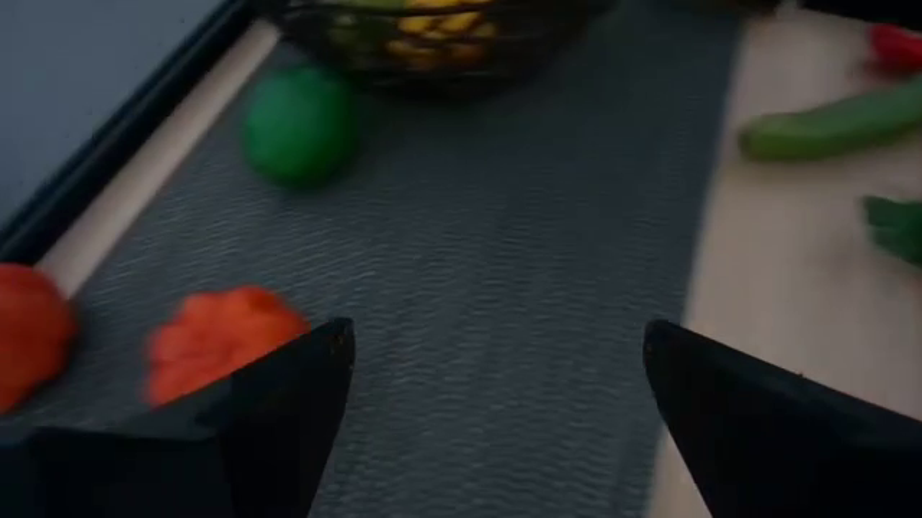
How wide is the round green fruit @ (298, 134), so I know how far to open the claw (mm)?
66 millimetres.
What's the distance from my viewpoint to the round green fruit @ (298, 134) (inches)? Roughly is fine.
11 inches.
